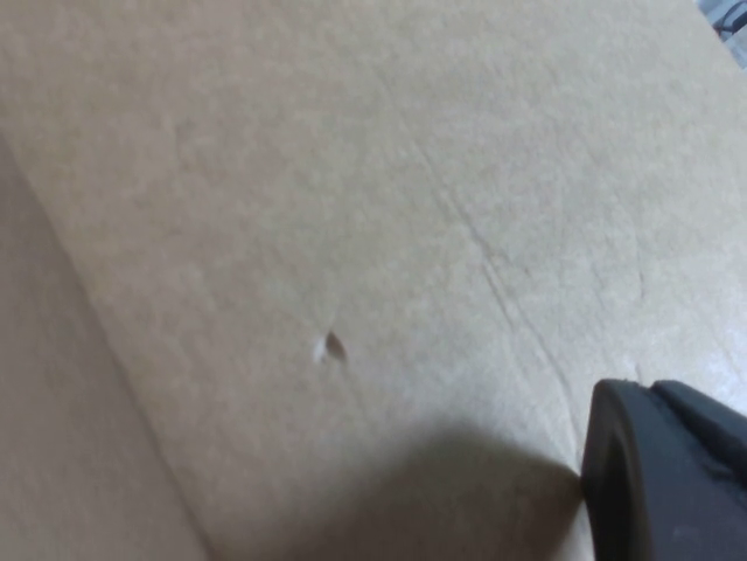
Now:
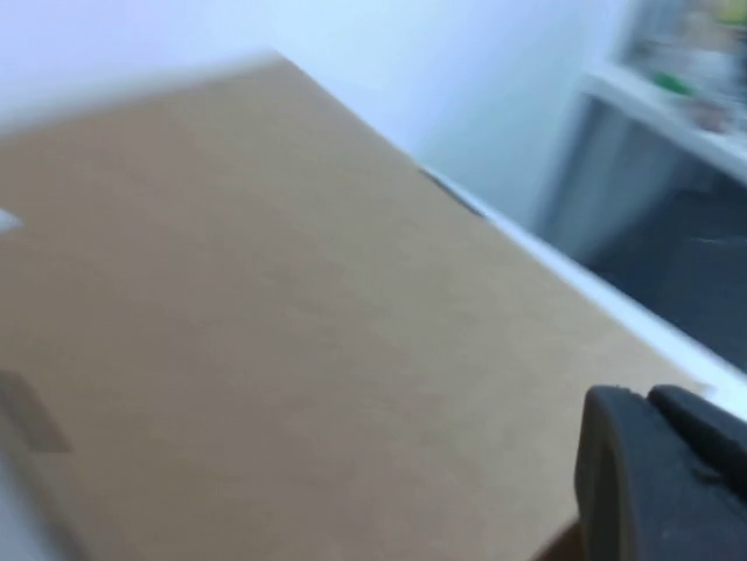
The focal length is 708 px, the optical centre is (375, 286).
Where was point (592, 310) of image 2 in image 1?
out of view
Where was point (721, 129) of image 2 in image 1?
out of view
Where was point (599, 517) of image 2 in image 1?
on the gripper
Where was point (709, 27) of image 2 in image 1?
out of view
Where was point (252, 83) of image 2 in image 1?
out of view
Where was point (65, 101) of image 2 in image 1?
out of view
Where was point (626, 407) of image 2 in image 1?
on the gripper
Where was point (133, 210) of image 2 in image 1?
out of view
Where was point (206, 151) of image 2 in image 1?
out of view
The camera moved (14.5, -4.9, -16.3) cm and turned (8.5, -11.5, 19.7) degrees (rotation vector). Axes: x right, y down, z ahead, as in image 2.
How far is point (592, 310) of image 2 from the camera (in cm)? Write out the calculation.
Same point in image 1: out of view, so can't triangulate
Estimated depth: about 43.4 cm
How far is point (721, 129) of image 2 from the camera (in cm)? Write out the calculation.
Same point in image 1: out of view, so can't triangulate
Estimated depth: about 125.6 cm
